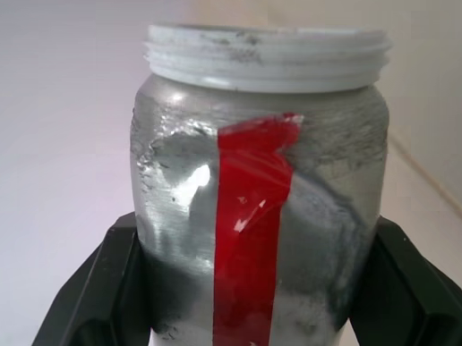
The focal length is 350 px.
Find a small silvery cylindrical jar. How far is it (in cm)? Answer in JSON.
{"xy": [260, 241], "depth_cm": 6.0}
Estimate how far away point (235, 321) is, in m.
0.068
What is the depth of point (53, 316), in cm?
6.0
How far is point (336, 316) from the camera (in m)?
0.072
